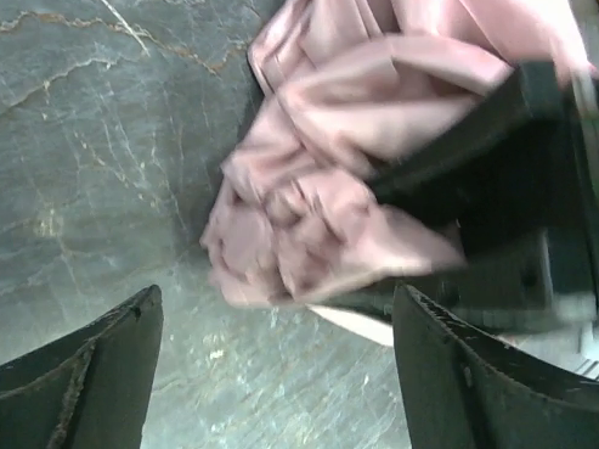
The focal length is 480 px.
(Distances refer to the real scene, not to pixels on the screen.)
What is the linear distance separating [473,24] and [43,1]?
6.01 inches

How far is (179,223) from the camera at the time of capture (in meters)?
0.188

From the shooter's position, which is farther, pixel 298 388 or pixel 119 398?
pixel 298 388

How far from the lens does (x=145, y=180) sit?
6.93 inches

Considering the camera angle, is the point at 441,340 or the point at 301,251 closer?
the point at 441,340

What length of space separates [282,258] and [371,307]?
0.052m

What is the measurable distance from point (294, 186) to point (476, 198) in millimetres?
71

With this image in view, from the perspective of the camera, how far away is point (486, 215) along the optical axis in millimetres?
180

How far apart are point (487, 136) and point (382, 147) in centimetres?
4.3

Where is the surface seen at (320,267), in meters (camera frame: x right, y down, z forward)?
(0.007, 0.015, 0.170)

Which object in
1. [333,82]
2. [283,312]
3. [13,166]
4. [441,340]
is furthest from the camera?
[283,312]

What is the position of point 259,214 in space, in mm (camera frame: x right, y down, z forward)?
(-15, -3, 176)

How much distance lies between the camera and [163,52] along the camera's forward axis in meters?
0.178

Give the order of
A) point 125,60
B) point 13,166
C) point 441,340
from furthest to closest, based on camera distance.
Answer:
1. point 125,60
2. point 13,166
3. point 441,340

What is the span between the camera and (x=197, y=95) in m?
0.190

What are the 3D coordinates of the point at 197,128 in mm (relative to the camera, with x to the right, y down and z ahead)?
(-41, -38, 191)

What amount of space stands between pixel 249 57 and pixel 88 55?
71 mm

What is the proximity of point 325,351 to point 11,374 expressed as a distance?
0.193 metres

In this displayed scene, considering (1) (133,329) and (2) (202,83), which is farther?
(2) (202,83)

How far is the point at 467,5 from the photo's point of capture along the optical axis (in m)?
0.186

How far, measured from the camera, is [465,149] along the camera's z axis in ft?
0.526

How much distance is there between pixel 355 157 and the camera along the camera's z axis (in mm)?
189

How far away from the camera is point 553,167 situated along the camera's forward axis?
0.145 meters
